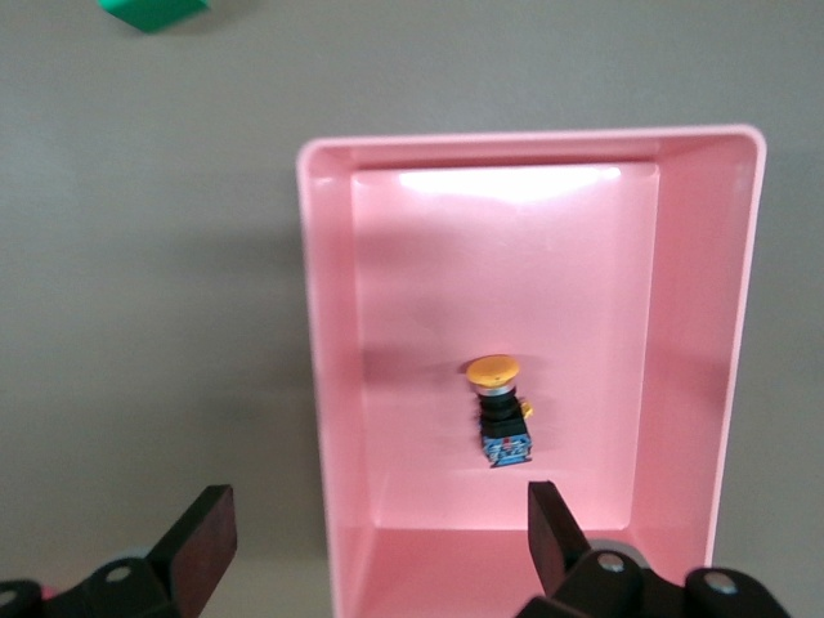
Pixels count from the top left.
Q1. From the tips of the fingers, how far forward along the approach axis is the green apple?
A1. no green apple in view

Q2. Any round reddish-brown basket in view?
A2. no

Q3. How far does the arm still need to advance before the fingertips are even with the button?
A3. 201 mm

